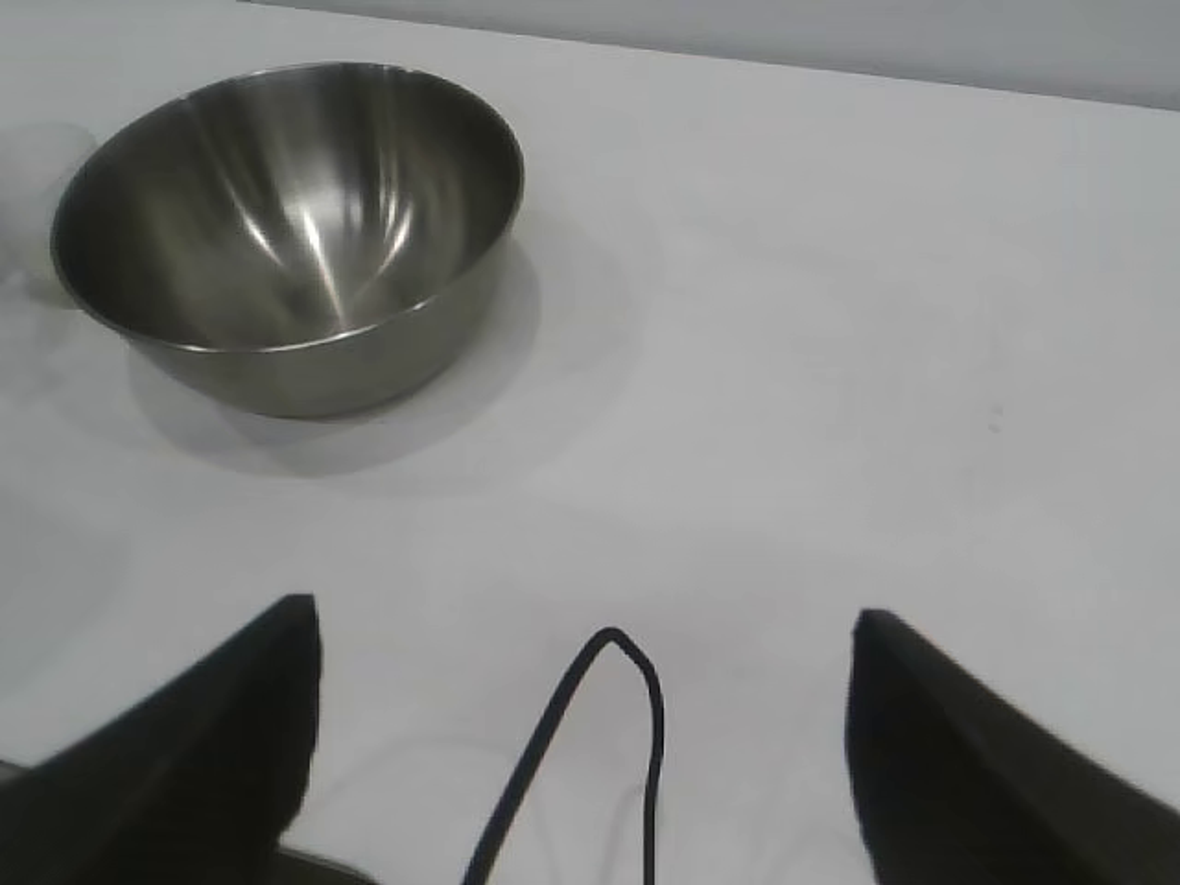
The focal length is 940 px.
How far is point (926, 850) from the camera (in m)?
0.098
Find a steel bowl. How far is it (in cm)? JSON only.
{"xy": [288, 231], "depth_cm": 52.4}
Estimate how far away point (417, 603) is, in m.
0.397
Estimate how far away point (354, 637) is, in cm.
38.7
